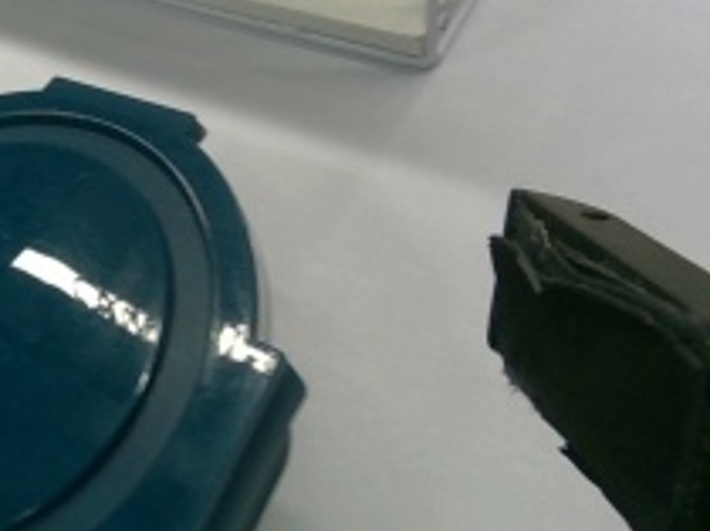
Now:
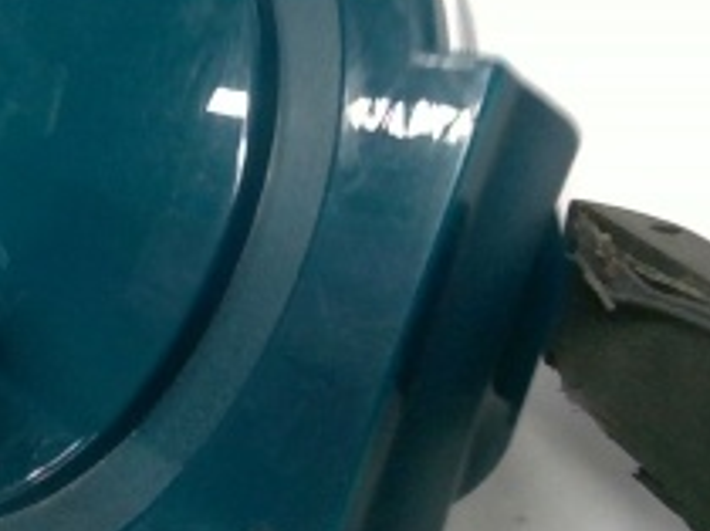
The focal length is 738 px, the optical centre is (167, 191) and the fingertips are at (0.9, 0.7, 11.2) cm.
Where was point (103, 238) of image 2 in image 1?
[46, 392]
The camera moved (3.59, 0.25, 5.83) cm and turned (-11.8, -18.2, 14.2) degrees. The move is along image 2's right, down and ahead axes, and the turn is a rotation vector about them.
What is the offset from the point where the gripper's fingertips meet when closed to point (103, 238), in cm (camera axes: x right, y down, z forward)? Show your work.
In image 1: (46, 392)
Lens distortion: small
Corrected for the turn = (46, 392) rotated by (11.8, 18.2, -14.2) degrees = (314, 230)
Parallax in x = 314 - 103 = 211 px
Pixels from centre = 314 - 167 = 147 px
Depth = (focal length * move right - pixels from centre * move ahead) / parallax = (738 * 3.59 - 147 * 5.83) / 211 = (2649.42 - 857.01) / 211 = 1792.41 / 211 = 8.5 cm
Right of the camera = (x - centre x) * depth / focal length = (103 - 167) * 8.5 / 738 = -0.7 cm
Down from the camera = (y - centre y) * depth / focal length = (238 - 191) * 8.5 / 738 = 0.5 cm
Offset = (right, down, depth) - fingertips = (-0.7, 0.5, 8.5) - (0.9, 0.7, 11.2) = (-1.6, -0.2, -2.7) cm
Between the fingers? maybe
